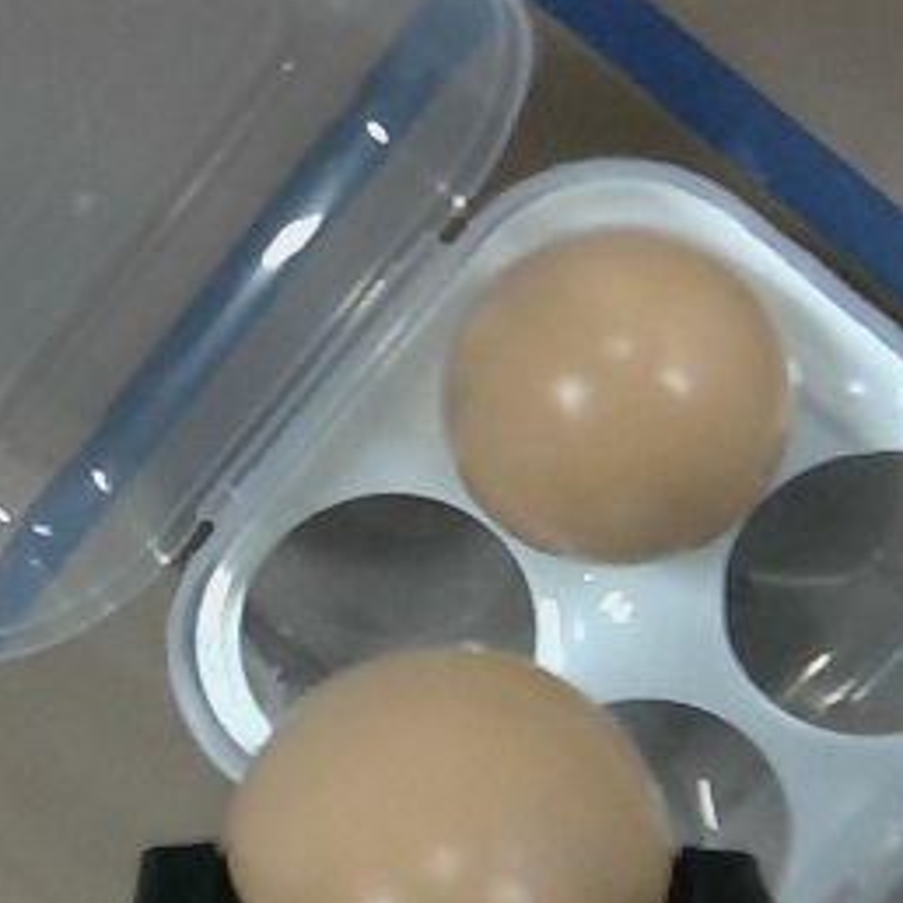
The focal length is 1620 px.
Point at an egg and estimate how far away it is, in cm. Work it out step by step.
Pixel: (614, 393)
Endpoints: (442, 397), (789, 397)
Size in the image = 789 - 442 = 347 px
Physical size: about 4.3 cm
Distance from the camera = focal length * physical size / size in the image = 1620 * 4.3 / 347 = 20.1 cm
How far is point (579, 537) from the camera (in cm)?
20.2
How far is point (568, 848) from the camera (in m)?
0.143
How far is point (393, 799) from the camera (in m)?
0.145
